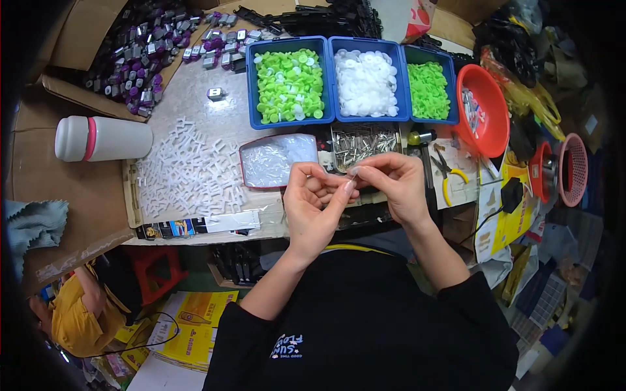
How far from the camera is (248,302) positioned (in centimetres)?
27.3

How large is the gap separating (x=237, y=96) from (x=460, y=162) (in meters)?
0.46

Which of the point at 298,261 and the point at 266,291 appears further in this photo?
the point at 266,291

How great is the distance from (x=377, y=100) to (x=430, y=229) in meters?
0.20

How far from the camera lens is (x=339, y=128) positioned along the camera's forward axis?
30.5cm

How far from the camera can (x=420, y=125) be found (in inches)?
12.84

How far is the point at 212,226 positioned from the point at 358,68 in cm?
36.3

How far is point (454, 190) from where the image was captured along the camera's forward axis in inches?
13.89

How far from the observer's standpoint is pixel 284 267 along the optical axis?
0.24m

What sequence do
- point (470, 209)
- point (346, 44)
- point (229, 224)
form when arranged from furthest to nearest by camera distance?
point (470, 209) → point (229, 224) → point (346, 44)

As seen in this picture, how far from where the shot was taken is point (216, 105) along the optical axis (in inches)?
11.78

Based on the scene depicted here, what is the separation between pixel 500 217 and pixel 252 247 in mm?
772

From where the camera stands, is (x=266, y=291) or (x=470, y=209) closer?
(x=266, y=291)

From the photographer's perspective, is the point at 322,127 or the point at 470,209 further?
the point at 470,209

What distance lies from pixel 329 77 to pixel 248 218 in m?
0.26

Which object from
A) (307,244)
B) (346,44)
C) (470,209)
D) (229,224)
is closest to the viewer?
(307,244)

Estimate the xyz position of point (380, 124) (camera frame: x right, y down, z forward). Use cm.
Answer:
(11.5, -11.1, 30.8)

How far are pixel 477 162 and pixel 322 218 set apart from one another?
1.306 ft

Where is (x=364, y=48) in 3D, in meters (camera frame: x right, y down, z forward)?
(0.084, -0.230, 0.256)

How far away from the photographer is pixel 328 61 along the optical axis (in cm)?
24.5

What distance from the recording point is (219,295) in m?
1.02

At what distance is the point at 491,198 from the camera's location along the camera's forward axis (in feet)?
1.15

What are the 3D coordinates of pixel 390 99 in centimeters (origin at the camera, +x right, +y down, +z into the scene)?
(12.8, -14.8, 28.2)
